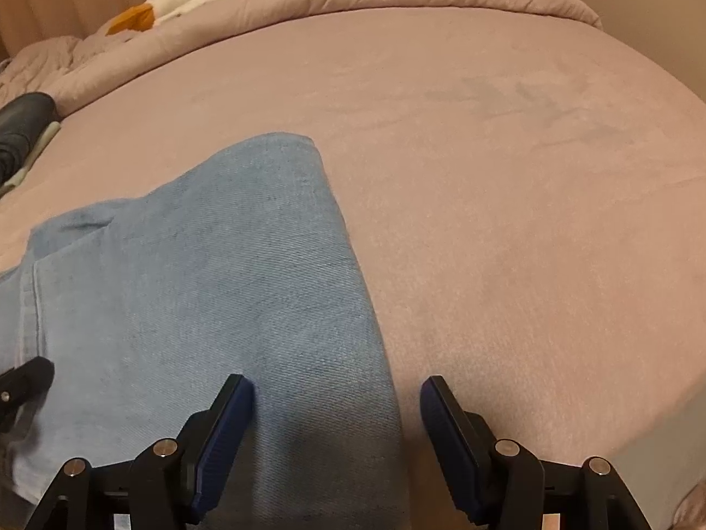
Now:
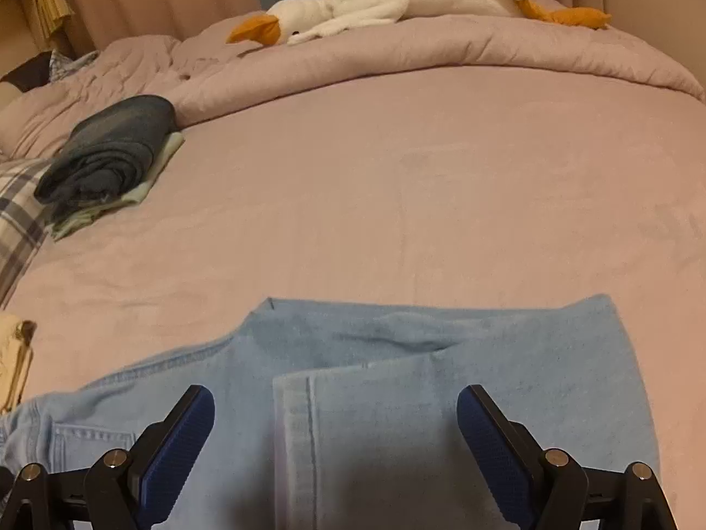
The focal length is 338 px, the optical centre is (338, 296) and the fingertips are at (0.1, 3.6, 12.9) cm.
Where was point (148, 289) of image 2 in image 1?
[5, 243]
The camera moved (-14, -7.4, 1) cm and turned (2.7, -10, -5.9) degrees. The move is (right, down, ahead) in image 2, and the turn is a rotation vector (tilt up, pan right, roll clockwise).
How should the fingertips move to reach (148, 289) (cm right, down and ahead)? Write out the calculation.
Match in image 1: (5, 243)
Lens distortion: too large to triangulate
Depth ~ 28.4 cm
Right of the camera ~ -18.0 cm
Down from the camera ~ -0.7 cm
From the fingertips = (right, down, depth) - fingertips = (-18.0, -0.7, 28.4) - (0.1, 3.6, 12.9) = (-18.1, -4.3, 15.5) cm
Is that point where the fingertips would close? no
